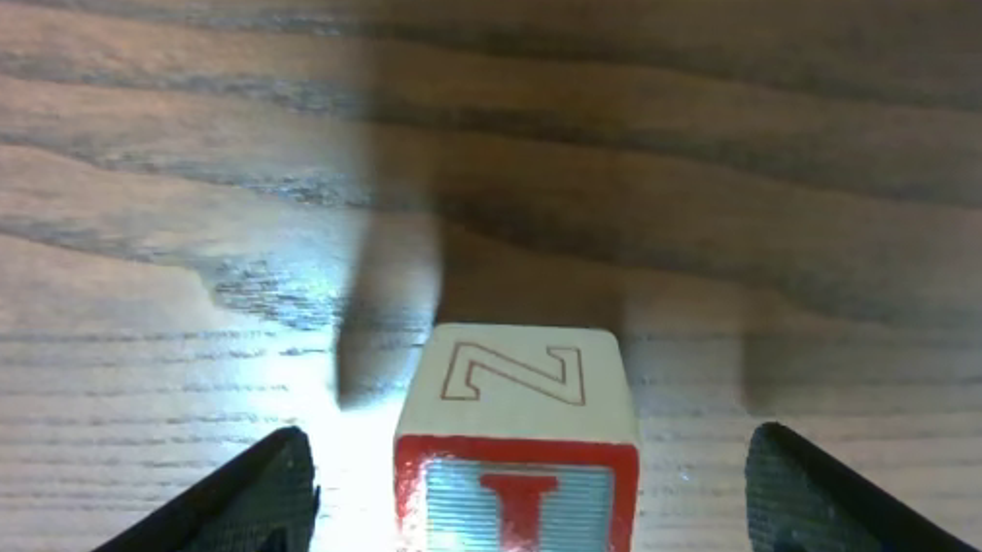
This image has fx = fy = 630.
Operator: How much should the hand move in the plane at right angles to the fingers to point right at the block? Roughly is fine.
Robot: left: 0 mm and up: 19 mm
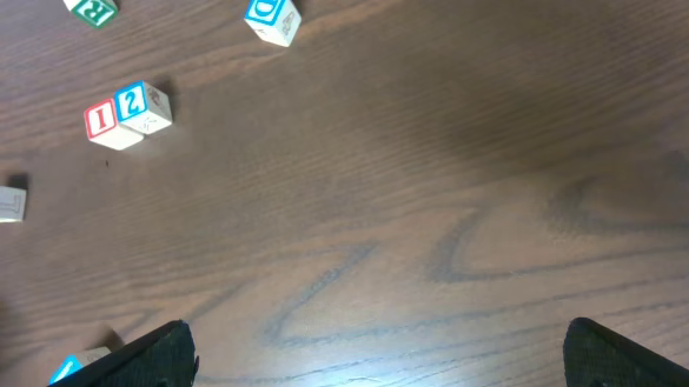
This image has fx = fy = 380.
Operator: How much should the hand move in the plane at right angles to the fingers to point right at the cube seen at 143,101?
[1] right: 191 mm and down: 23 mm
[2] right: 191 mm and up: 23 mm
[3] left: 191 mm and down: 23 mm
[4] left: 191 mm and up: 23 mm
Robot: 4
